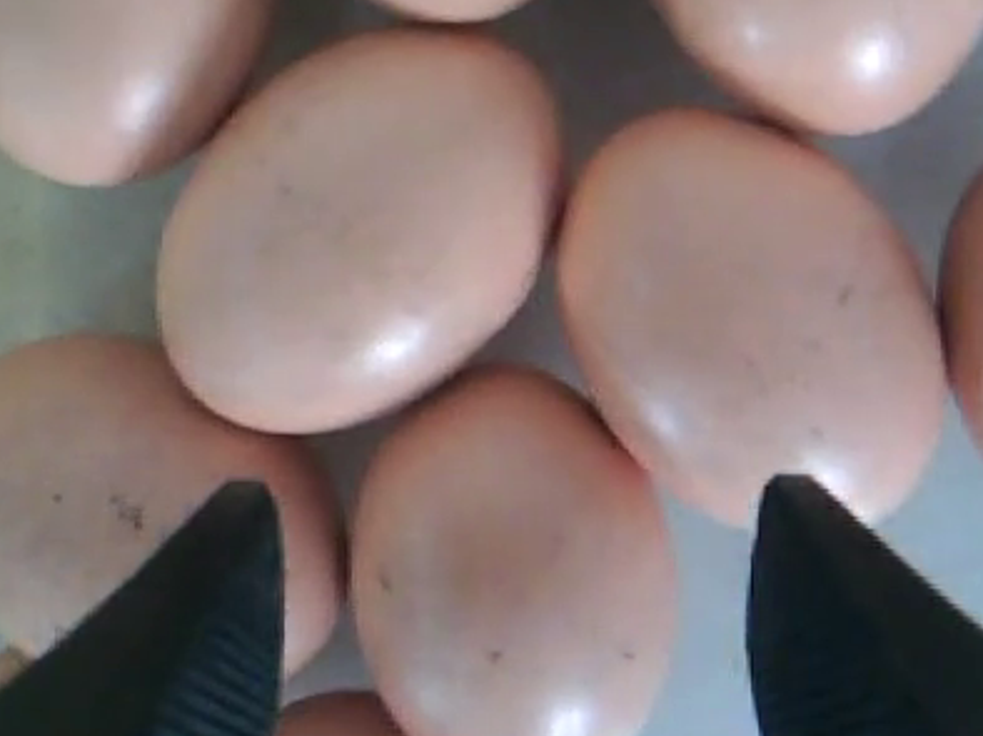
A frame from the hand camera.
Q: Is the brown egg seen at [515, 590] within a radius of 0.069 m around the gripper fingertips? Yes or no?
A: Yes.
